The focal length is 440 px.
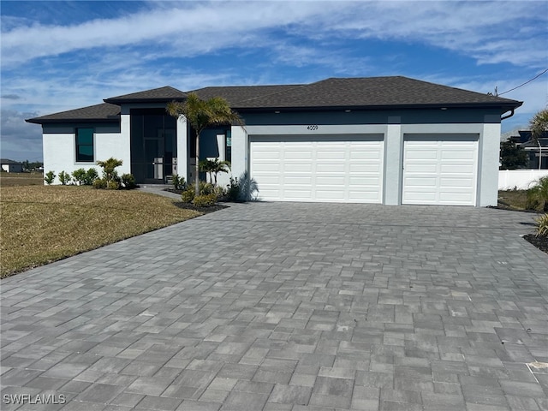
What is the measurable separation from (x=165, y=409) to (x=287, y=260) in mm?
4706

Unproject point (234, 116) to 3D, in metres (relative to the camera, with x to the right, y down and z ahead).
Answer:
(-1.46, -3.25, 15.98)

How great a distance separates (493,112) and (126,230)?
1331cm

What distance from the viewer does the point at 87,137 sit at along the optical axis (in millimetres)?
22000

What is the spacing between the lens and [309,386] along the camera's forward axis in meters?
3.40

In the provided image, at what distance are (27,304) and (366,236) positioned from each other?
6895 mm

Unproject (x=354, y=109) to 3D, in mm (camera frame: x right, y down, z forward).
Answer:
(3075, -3700, 16719)

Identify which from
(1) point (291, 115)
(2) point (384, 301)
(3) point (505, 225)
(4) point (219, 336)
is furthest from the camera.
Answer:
(1) point (291, 115)

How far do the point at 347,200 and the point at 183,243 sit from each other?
9.49 m

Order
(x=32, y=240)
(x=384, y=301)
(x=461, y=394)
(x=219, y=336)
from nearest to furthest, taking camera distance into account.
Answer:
(x=461, y=394)
(x=219, y=336)
(x=384, y=301)
(x=32, y=240)

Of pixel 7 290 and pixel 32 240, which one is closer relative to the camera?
pixel 7 290

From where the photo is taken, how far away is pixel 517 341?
4254mm

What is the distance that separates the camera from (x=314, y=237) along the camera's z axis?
9836 mm

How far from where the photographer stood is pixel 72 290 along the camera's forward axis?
5945 mm

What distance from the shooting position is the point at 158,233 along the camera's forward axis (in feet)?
34.7

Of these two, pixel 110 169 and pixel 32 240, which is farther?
pixel 110 169

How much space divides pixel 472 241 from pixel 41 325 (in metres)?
8.26

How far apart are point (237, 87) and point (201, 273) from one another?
61.6 feet

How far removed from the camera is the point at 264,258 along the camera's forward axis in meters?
7.87

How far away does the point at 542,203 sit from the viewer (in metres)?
15.2

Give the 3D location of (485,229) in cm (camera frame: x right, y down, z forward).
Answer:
(534, 62, 1097)

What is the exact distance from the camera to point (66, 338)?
4348mm

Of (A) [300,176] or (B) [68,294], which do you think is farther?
(A) [300,176]
